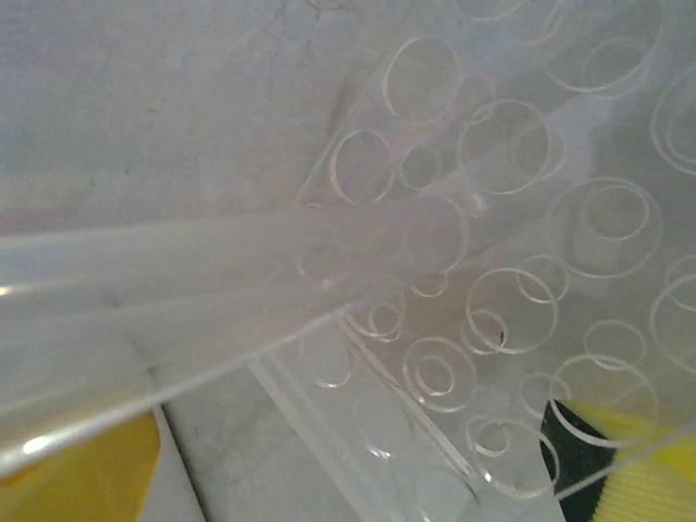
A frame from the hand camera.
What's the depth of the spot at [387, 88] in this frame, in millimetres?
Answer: 110 millimetres.
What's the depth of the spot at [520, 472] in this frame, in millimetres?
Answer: 108 millimetres.
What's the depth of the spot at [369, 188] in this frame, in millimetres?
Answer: 119 millimetres.
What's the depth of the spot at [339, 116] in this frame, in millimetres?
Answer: 120 millimetres.
